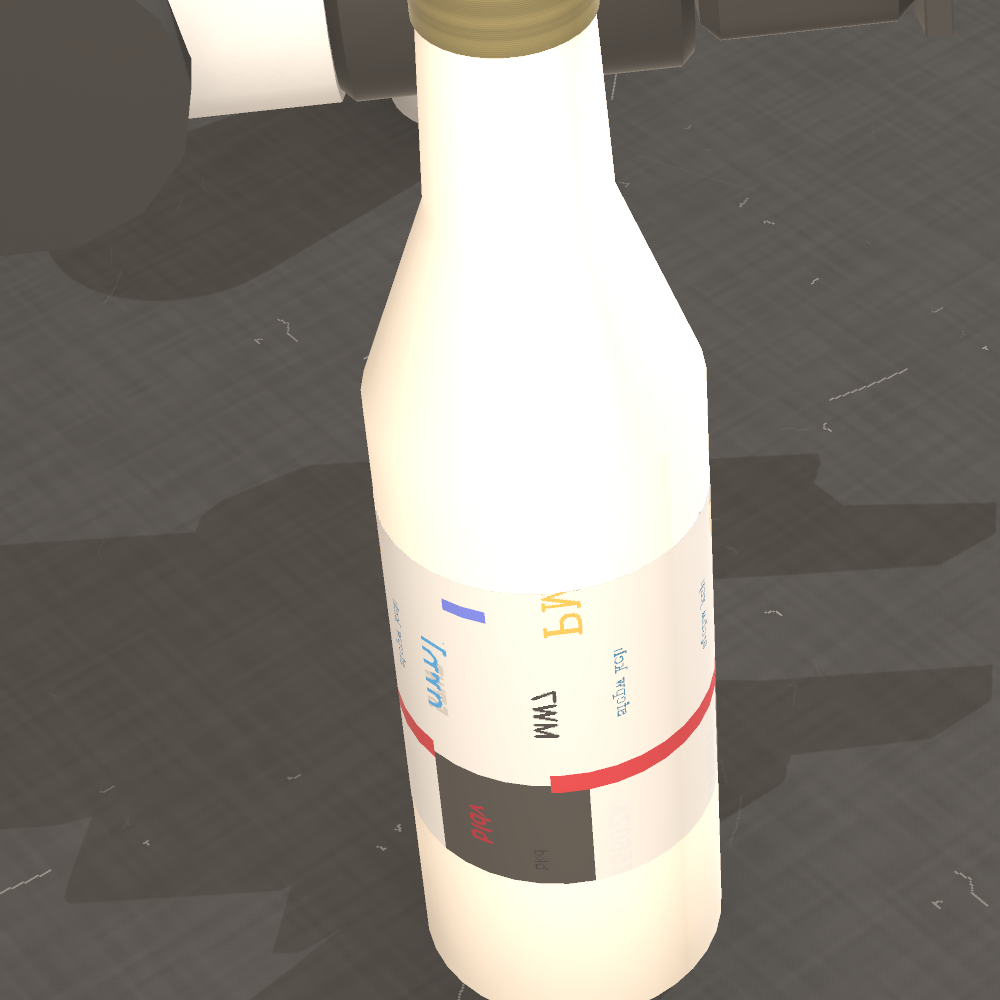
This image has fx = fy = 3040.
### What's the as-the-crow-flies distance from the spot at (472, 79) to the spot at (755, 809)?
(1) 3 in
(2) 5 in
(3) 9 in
(3) 9 in

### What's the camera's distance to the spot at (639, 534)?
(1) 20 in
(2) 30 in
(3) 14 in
(1) 20 in

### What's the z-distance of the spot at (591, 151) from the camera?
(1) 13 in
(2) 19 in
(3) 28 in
(2) 19 in

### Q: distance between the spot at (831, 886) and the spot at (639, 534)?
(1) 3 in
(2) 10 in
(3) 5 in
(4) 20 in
(3) 5 in

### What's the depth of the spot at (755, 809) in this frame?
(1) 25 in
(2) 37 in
(1) 25 in

